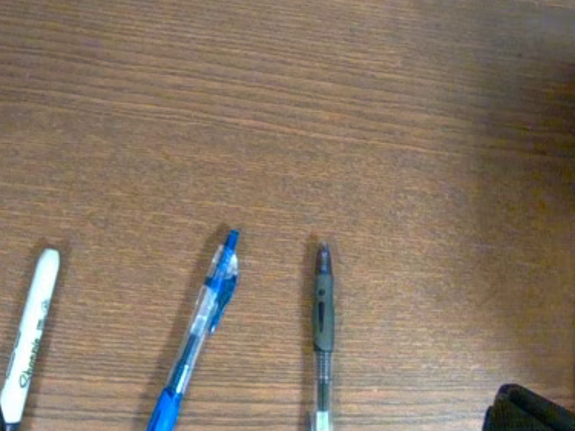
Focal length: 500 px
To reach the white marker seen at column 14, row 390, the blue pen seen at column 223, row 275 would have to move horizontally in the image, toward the left.
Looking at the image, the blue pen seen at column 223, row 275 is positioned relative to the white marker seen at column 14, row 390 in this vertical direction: up.
